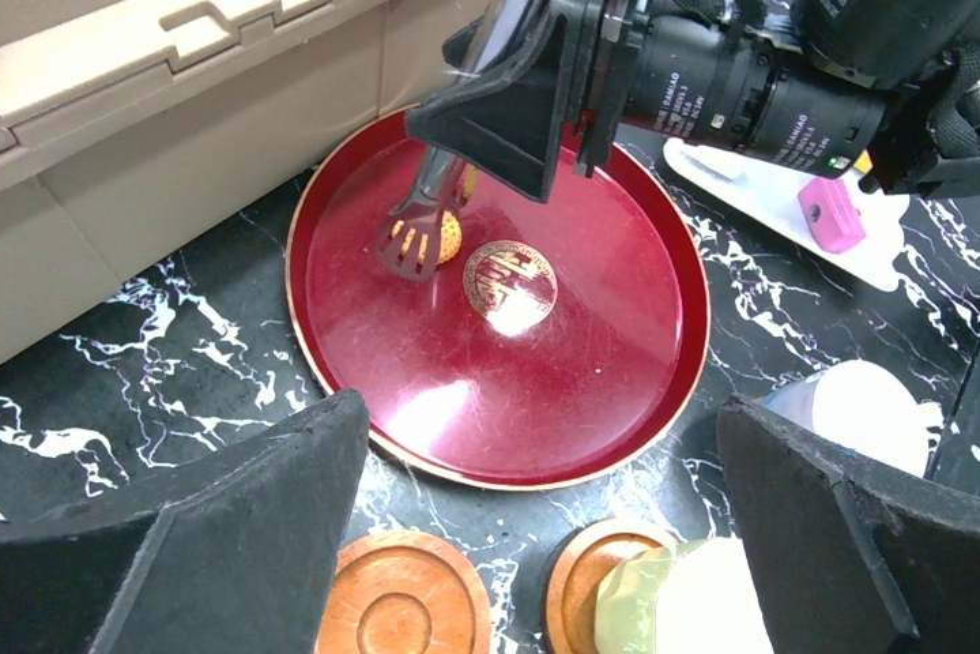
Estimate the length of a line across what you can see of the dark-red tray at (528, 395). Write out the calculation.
Real span ≈ 29.6 cm
Opposite edges: (286, 270), (706, 346)
Apparent span = √((706 - 286)² + (346 - 270)²) = 427 px
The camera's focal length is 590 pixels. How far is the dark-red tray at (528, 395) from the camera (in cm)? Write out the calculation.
Distance = focal length · real span / apparent span = 590 · 29.6 / 427 = 40.9 cm
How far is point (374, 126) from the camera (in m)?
0.423
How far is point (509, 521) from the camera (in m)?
0.375
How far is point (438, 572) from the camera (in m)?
0.343
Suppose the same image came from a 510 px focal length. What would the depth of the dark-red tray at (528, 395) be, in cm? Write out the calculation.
Distance = focal length · real span / apparent span = 510 · 29.6 / 427 = 35.4 cm
